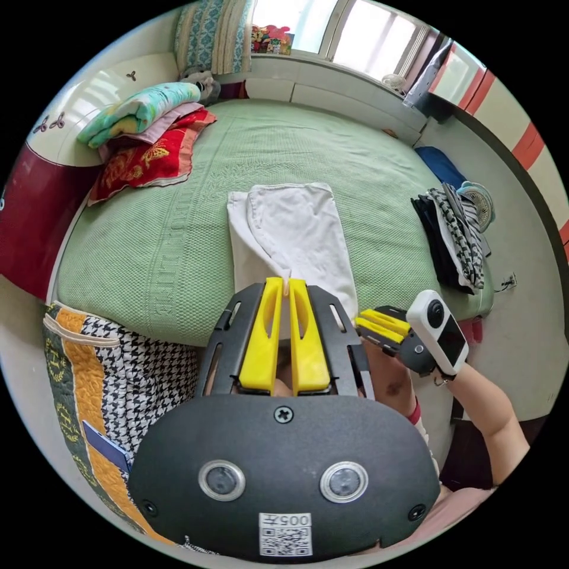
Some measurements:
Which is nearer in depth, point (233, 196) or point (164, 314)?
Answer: point (164, 314)
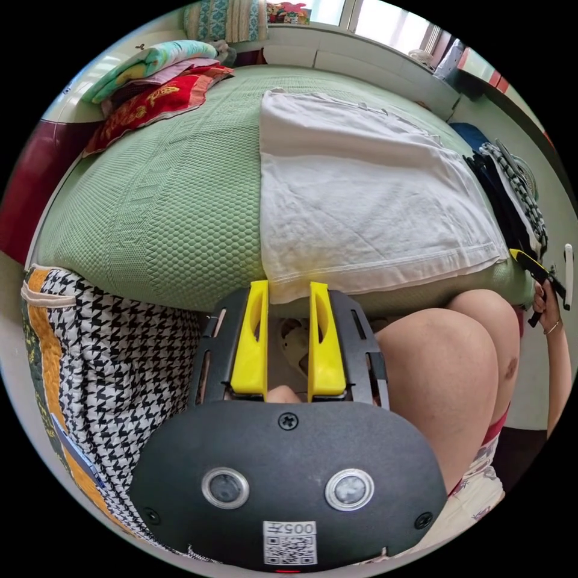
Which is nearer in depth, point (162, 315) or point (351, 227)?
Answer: point (351, 227)
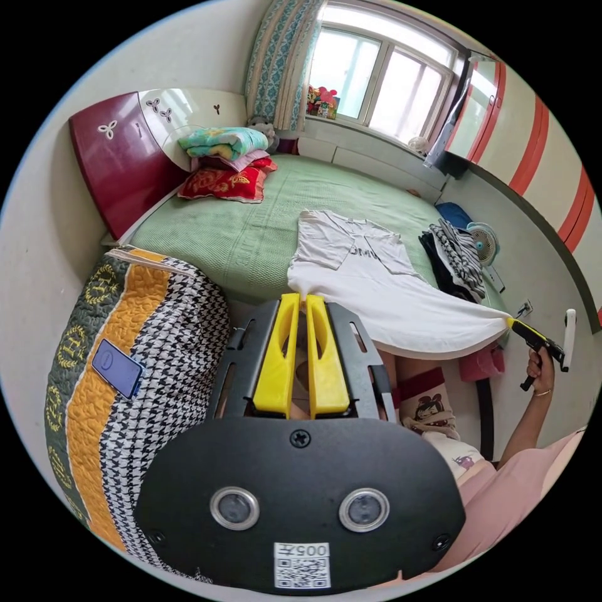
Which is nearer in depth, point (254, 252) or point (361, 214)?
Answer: point (254, 252)
